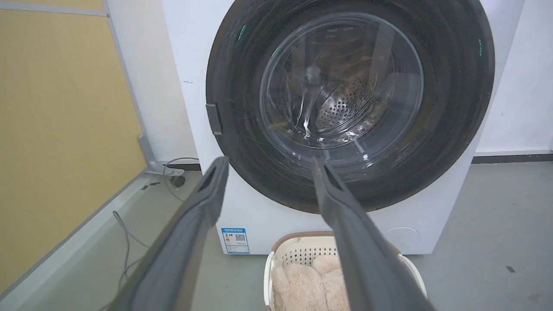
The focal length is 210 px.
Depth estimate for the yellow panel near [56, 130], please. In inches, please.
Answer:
Roughly 26.1 inches.
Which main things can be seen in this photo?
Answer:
A front-loading washing machine, a basket holding fluffy fabric, a yellow panel, a cable and two gripper fingers are in view.
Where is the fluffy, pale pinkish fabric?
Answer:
In the white basket
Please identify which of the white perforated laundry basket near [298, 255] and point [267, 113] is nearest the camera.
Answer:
Point [267, 113].
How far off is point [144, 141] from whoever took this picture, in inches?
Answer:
Roughly 41.3 inches.
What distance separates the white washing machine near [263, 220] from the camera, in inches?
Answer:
Roughly 22.3 inches.
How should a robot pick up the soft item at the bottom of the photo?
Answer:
Pinch a fold gently and lift
